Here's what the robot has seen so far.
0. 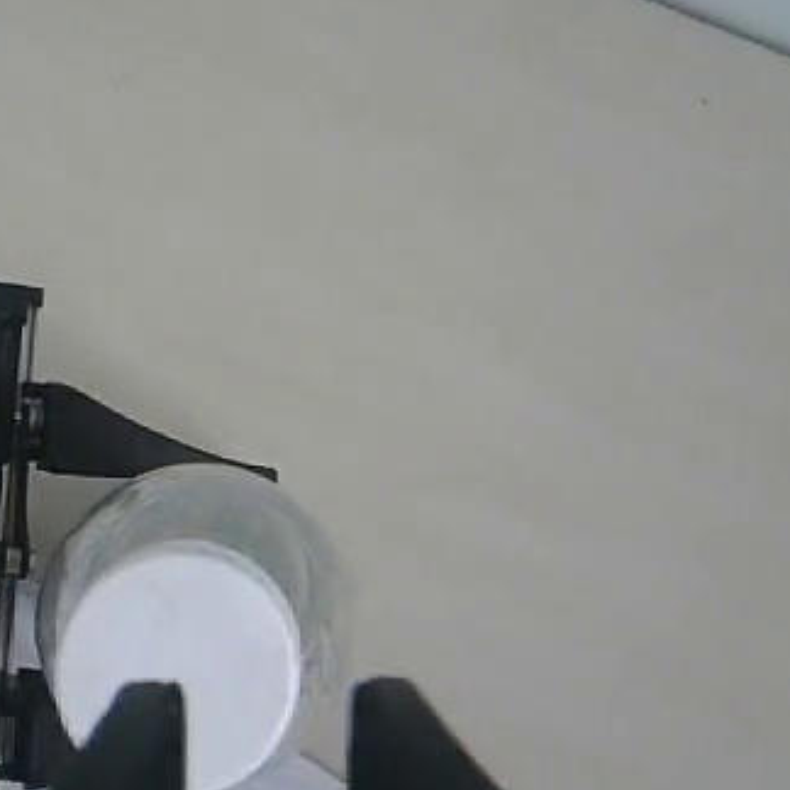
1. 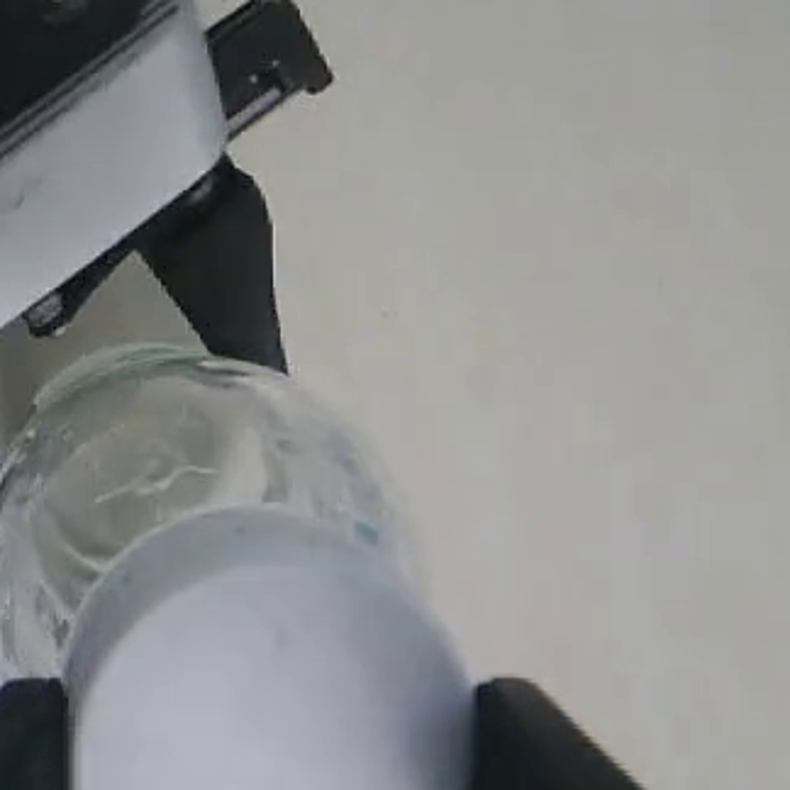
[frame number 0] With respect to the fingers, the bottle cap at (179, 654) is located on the left.
